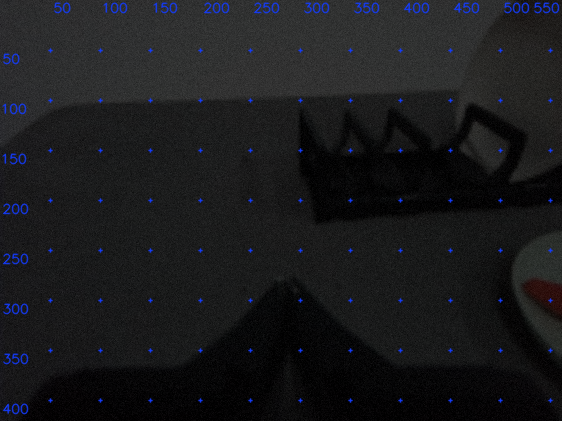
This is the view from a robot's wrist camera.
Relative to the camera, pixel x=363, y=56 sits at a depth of 74.5 centimeters.
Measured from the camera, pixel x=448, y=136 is 59.0 centimeters away.
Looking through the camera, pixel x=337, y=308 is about 29.4 centimeters away.
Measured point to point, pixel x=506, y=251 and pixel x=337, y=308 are 16.6 centimeters apart.
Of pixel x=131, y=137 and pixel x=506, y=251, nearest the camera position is pixel x=506, y=251.
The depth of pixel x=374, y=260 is 34.1 centimeters.
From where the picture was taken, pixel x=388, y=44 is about 73.8 centimeters away.
